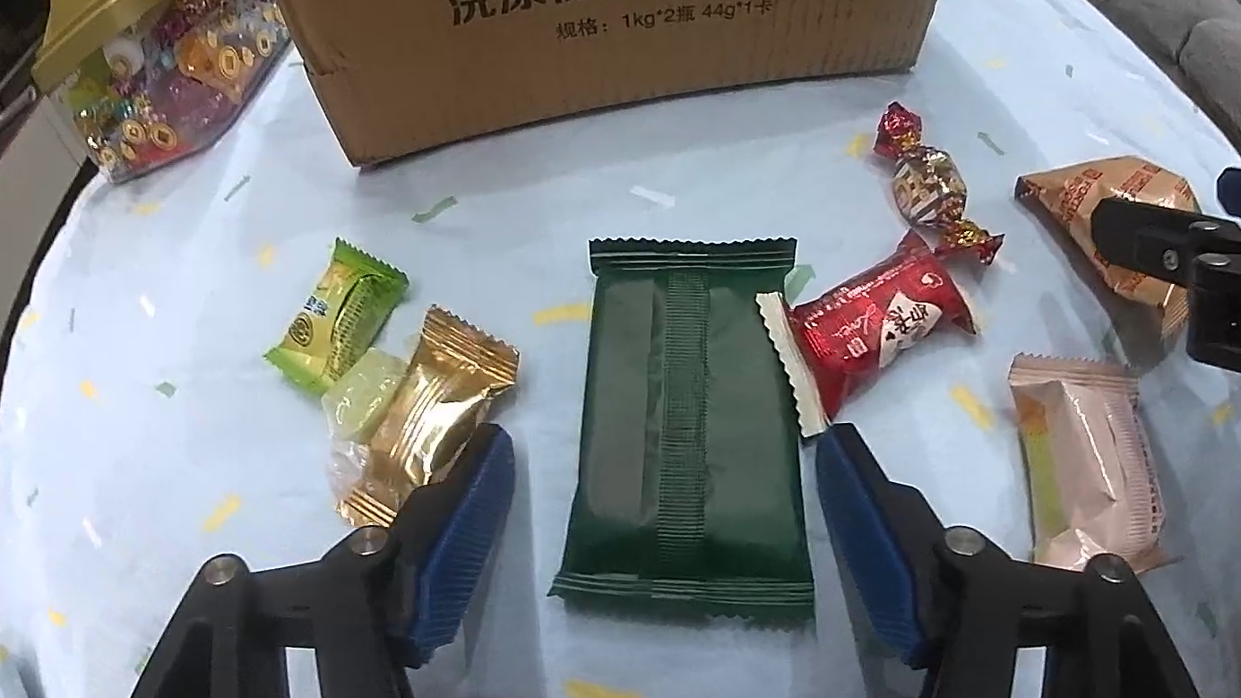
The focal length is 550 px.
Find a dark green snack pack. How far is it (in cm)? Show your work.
Pixel: (688, 426)
Endpoints: (580, 432), (802, 432)
Apparent size = 802 − 580 = 222 px
Physical size ≈ 4.8 cm
Distance = focal length × physical size / apparent size = 550 × 4.8 / 222 = 11.9 cm
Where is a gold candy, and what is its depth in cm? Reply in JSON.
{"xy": [437, 417], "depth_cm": 11.7}
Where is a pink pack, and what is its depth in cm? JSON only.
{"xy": [1091, 462], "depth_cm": 9.1}
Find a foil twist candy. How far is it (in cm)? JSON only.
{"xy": [930, 184], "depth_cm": 15.0}
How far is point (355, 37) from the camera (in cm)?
13.4
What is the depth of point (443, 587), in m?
0.073
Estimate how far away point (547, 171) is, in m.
0.174
